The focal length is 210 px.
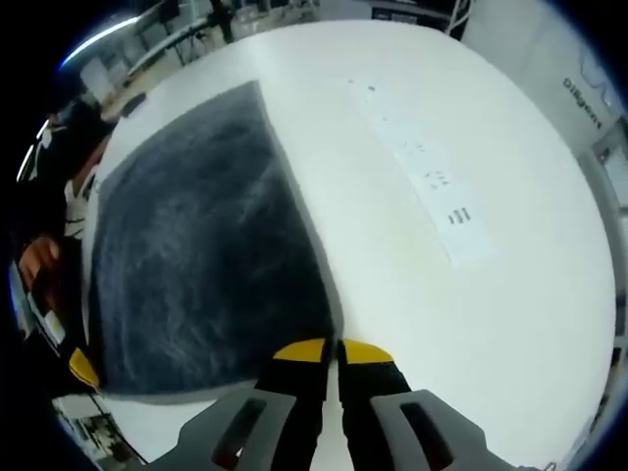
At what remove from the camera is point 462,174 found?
0.183 metres

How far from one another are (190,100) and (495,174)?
47.5cm

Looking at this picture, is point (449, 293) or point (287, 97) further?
point (287, 97)

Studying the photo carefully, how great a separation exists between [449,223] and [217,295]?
20.2 cm

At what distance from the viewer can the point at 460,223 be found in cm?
16.8

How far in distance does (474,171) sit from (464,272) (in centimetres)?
12.2

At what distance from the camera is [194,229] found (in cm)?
14.2

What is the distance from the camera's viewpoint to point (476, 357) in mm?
134

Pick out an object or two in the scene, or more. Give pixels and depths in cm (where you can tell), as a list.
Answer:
- printed white strip (432, 177): 18.2 cm
- white table (461, 314): 14.7 cm
- towel (206, 235)

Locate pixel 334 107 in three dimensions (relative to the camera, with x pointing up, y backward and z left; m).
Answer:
(0.166, -0.211, -0.009)

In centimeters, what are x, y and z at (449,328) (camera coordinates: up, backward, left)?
(-6.9, -14.4, -10.4)

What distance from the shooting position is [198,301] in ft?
0.419

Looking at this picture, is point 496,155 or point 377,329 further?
point 496,155

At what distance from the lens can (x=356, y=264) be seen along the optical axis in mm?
161

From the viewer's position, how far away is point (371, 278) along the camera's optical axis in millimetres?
158

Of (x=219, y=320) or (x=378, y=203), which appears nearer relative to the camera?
(x=219, y=320)

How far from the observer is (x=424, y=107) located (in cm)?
21.4

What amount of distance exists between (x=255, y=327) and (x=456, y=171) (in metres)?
0.238
